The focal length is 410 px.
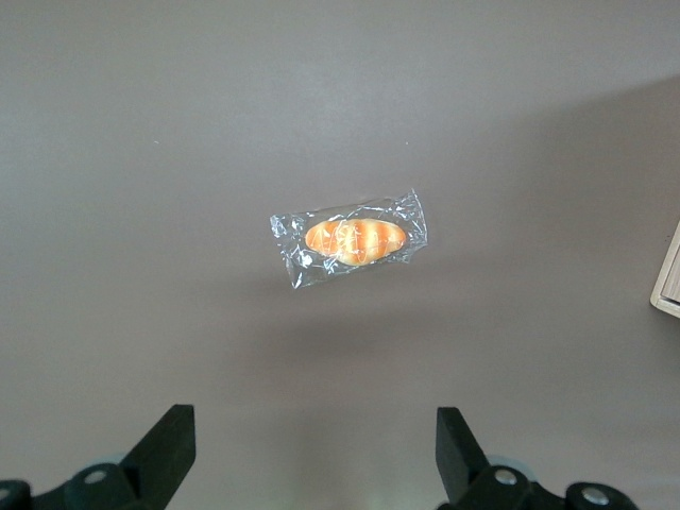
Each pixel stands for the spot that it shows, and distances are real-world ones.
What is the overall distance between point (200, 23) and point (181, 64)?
54mm

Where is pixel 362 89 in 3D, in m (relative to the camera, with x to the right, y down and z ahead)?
(0.025, -0.218, 0.525)

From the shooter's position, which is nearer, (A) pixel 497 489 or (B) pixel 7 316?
(A) pixel 497 489

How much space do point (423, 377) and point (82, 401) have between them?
0.502 metres

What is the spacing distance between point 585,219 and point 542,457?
0.363m

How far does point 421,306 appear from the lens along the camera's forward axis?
576mm

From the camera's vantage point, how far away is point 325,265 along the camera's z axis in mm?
558

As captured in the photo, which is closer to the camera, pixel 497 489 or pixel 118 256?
pixel 497 489

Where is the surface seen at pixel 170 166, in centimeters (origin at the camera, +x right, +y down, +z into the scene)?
(-22.7, -12.4, 54.1)

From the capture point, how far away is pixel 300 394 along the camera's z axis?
60.2 cm

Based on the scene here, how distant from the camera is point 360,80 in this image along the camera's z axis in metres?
0.523

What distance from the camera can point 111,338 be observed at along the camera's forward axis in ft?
1.921

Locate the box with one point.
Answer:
[669, 285]

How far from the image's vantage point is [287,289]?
571mm

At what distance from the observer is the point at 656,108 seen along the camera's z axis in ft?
1.740

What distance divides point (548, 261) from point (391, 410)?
0.308 meters

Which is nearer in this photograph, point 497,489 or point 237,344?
point 497,489

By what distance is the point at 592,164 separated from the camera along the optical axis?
1.782 ft
